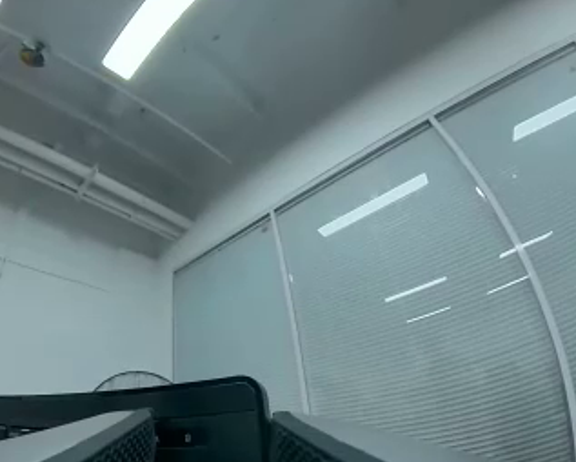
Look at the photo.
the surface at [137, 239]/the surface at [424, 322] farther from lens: the surface at [137, 239]
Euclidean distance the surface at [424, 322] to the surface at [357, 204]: 58cm
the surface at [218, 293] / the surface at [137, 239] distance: 86cm
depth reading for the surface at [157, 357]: 149cm
